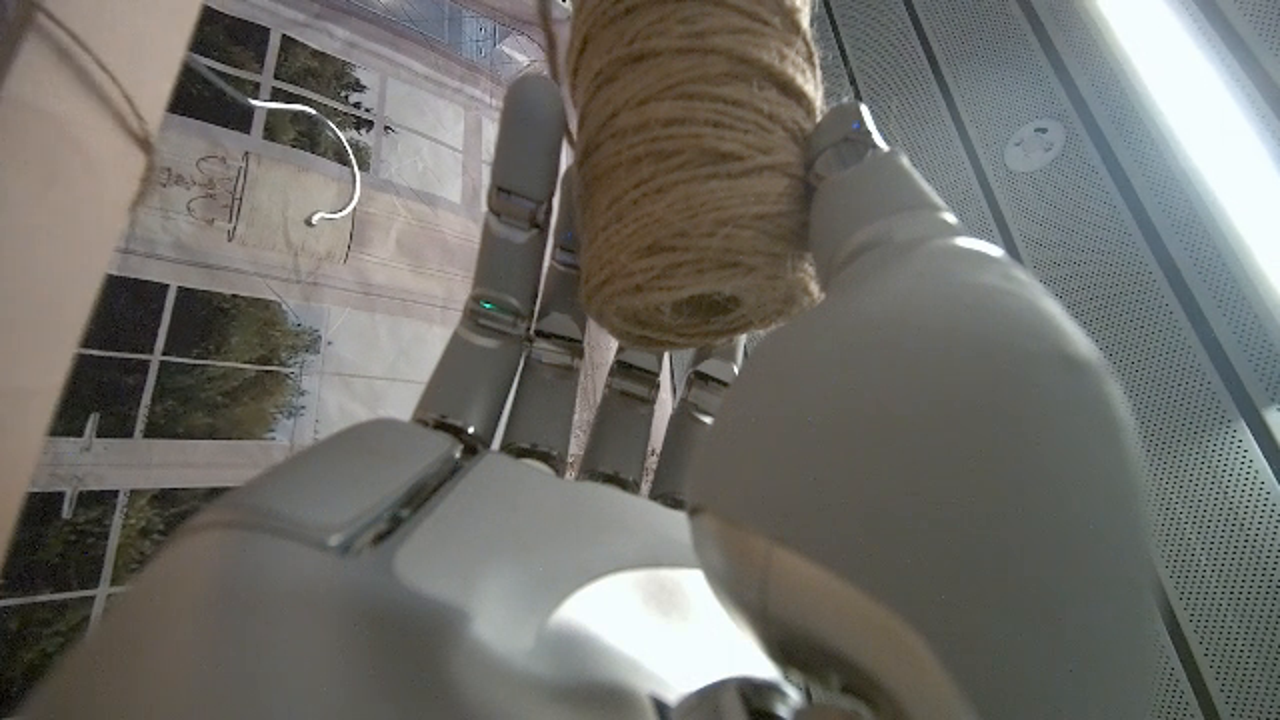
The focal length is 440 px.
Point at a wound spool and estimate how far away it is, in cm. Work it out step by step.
Pixel: (691, 171)
Opposite edges: (575, 175), (807, 175)
Size in pixels = 807 - 575 = 232 px
Actual size: about 5.2 cm
Distance = focal length * actual size / size in pixels = 440 * 5.2 / 232 = 9.9 cm
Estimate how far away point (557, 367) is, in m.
0.117
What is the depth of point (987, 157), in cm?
111.6
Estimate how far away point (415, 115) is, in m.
0.661
